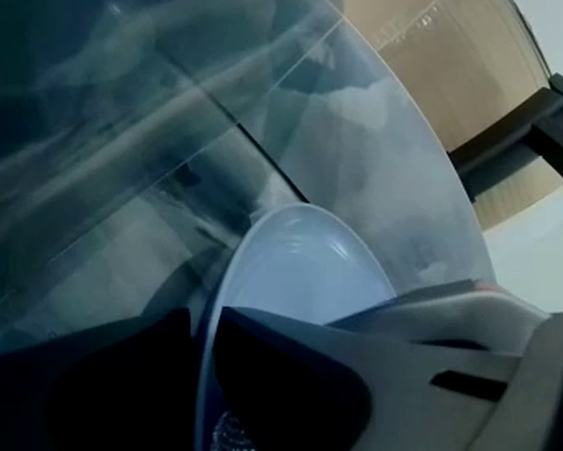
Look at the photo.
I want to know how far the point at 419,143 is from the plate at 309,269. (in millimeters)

approx. 133 millimeters

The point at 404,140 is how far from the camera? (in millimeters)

approx. 197 millimeters

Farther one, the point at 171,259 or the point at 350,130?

the point at 350,130

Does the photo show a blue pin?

no

